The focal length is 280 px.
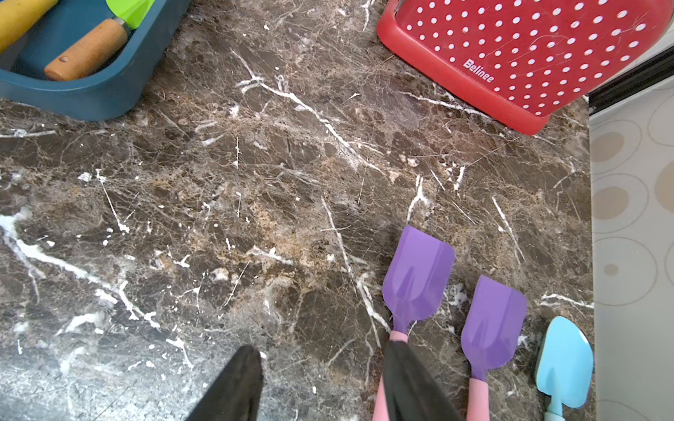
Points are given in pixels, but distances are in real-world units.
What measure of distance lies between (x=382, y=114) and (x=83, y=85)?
30.4 centimetres

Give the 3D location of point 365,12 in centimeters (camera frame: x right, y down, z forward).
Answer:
(4.2, -27.3, 40.0)

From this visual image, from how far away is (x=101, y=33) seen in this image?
9.82 inches

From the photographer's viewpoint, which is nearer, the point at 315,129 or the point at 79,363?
the point at 79,363

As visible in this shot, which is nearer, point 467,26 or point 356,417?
point 356,417

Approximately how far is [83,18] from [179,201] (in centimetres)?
20.8

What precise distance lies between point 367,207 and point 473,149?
0.191 m

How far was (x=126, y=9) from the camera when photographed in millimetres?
268

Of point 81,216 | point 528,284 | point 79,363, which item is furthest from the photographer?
point 528,284

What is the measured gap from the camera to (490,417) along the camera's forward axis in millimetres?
313

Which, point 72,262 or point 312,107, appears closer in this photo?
point 72,262

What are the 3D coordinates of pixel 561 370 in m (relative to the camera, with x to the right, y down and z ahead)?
(0.255, 0.170, 0.336)

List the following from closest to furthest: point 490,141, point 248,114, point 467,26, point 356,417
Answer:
point 356,417, point 248,114, point 467,26, point 490,141

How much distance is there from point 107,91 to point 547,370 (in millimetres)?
511

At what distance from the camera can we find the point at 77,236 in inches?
8.90

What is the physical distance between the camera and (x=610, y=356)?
0.424m

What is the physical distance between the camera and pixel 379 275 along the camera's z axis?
1.013 feet

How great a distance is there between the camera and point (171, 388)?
226 millimetres

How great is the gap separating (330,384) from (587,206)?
459 millimetres

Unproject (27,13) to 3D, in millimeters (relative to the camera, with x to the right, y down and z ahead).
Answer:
(-289, -172, 236)

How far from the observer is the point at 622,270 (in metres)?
0.450

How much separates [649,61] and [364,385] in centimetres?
68.0

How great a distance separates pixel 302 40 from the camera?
1.152 feet
